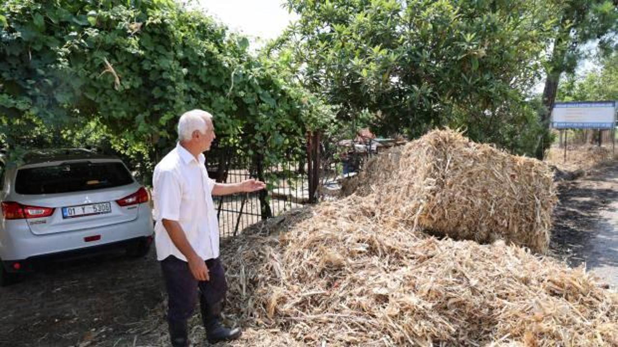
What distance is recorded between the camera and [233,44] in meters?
4.84

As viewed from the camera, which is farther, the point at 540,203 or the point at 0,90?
the point at 540,203

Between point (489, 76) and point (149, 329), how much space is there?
568 centimetres

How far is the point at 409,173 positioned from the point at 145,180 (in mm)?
5080

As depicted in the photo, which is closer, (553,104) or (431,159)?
(431,159)

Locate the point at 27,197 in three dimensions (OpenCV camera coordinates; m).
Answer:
(-3.16, 0.27, 4.77)

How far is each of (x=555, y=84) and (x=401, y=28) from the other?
908cm

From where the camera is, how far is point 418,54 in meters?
6.41

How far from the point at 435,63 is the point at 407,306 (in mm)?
4464

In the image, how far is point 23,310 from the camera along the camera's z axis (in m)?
4.57

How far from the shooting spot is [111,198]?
5.24 m

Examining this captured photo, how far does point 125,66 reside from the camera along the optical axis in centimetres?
390

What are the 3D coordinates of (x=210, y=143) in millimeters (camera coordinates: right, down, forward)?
(-749, -229, 3219)

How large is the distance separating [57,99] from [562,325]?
431 cm

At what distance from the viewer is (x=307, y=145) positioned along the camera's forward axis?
584cm

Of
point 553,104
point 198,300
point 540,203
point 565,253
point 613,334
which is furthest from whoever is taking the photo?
point 553,104

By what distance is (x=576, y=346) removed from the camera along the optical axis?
3020 mm

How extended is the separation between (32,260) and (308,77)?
183 inches

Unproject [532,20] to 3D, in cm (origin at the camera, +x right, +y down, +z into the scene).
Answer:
(388, -267, 738)

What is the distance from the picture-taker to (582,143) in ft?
76.4

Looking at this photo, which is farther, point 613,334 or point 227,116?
point 227,116

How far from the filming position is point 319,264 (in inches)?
149

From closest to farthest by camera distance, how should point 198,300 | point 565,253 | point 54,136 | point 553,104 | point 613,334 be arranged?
point 613,334
point 198,300
point 565,253
point 54,136
point 553,104
